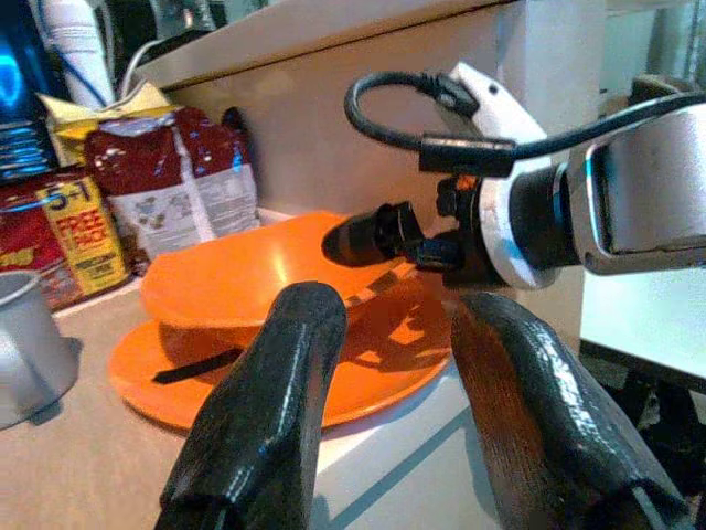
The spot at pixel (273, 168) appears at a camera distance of 50.2 cm.
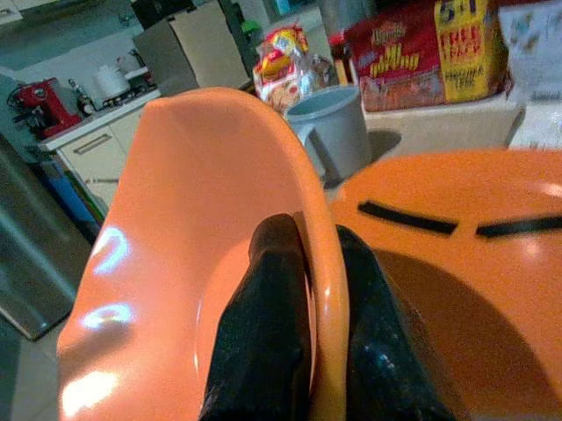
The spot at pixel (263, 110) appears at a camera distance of 8.9 cm.
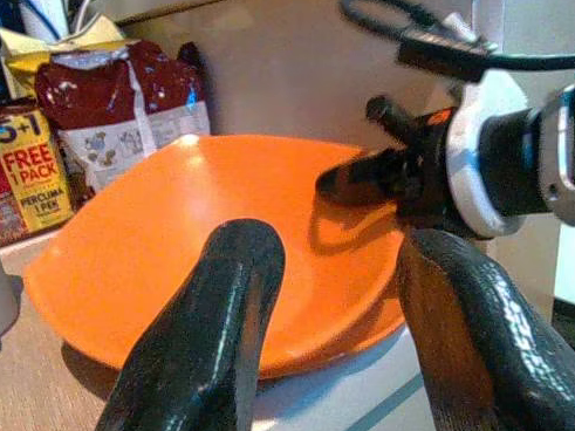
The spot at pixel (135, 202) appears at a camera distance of 32.5 cm.
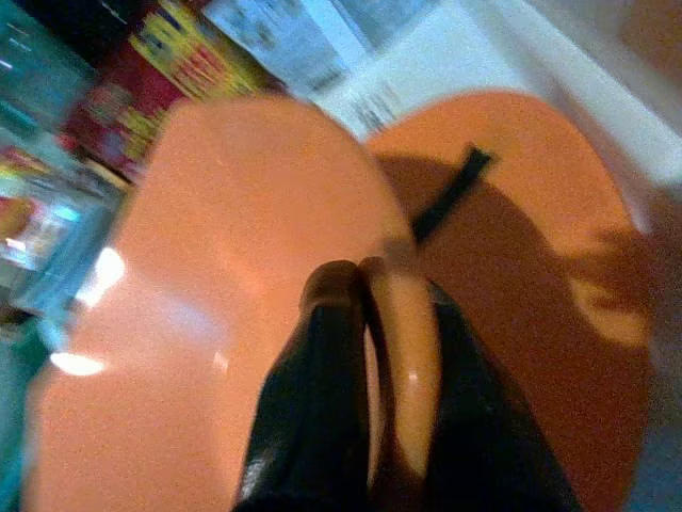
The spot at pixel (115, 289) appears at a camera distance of 20.3 cm.
